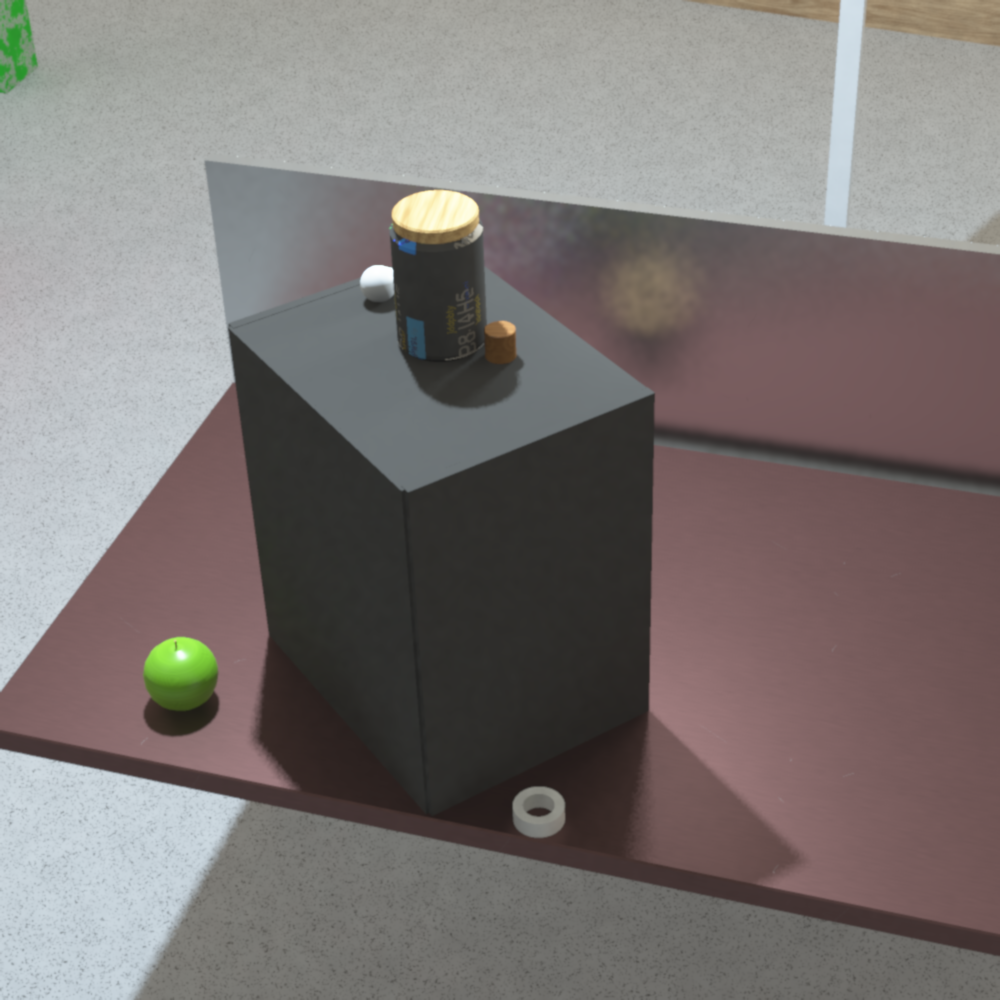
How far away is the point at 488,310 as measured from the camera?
1.997 meters

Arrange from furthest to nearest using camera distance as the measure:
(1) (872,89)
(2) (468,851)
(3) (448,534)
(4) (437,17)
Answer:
(4) (437,17) > (1) (872,89) > (2) (468,851) > (3) (448,534)

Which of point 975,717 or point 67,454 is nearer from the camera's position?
point 975,717

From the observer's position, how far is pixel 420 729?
1927 millimetres

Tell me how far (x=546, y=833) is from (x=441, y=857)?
102.3 cm

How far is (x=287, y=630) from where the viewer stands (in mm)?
2165

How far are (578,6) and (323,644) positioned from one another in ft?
12.385

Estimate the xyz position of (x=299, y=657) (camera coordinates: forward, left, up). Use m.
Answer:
(2.163, 0.219, -0.172)

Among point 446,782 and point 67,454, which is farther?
point 67,454

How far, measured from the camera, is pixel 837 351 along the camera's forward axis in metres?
2.371

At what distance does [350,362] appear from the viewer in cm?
192.7

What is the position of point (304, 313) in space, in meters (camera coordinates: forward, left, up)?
(2.003, 0.198, 0.189)

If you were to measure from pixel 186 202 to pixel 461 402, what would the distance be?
2938 millimetres

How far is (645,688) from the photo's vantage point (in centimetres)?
208.5

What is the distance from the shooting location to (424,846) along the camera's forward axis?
297.5cm

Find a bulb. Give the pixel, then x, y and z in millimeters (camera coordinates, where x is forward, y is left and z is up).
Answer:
(377, 283), at (1991, 123, 218)

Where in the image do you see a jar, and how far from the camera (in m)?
[438, 275], 1.858 m

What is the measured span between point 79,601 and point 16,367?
1919 mm

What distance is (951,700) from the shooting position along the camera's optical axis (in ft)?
6.907
